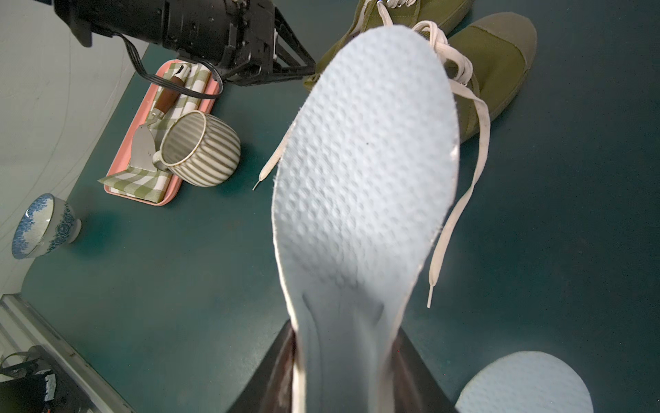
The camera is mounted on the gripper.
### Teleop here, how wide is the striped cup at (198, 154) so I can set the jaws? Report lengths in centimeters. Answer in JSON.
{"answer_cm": 11.6}

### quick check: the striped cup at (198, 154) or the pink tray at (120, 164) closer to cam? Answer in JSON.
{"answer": "striped cup"}

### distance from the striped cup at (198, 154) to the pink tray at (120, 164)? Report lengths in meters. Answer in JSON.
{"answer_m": 0.320}

